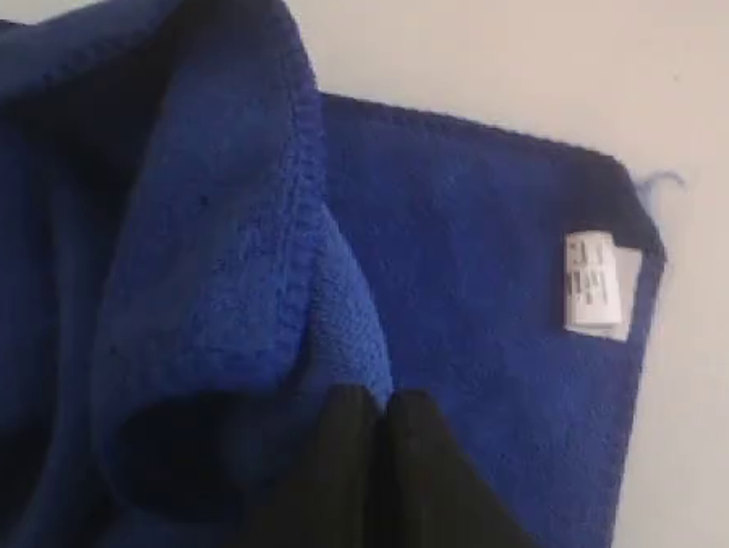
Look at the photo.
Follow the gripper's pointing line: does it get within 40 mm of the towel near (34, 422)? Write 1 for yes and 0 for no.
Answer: 0
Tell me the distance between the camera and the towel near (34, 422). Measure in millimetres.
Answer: 196 mm
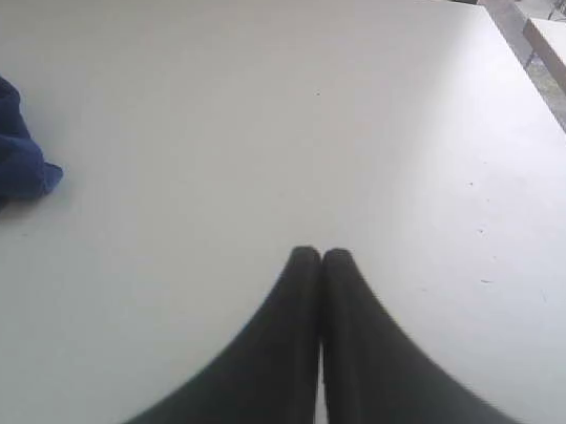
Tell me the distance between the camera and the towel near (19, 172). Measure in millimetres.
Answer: 301 mm
